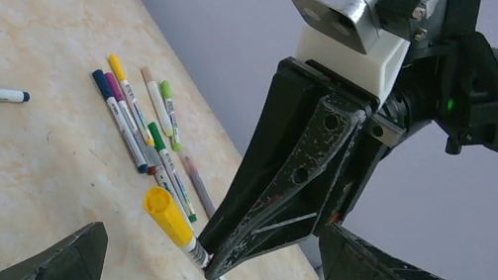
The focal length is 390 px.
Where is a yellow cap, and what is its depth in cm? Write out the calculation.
Pixel: (160, 206)
Opposite edges: (159, 225), (178, 208)
Apparent size = sqrt((178 - 159)^2 + (225 - 208)^2) = 25 px
Real size ≈ 1.1 cm
Distance = focal length * real size / apparent size = 390 * 1.1 / 25 = 17.2 cm
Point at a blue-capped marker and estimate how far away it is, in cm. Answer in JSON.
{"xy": [99, 77], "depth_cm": 45.8}
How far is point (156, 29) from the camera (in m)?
0.727
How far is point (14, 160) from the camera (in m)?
0.307
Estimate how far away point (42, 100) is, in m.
0.370
